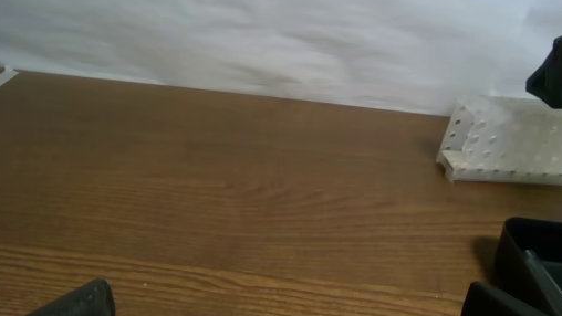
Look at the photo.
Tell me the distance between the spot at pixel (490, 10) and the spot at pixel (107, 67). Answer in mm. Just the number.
614
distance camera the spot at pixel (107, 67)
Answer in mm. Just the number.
621
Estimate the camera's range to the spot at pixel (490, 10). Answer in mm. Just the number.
524
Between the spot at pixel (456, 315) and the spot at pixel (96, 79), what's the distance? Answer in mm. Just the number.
632
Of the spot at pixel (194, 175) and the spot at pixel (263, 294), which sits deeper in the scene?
spot at pixel (194, 175)
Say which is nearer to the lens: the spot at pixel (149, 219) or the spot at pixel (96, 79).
spot at pixel (149, 219)
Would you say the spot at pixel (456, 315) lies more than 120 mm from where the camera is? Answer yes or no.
Yes.
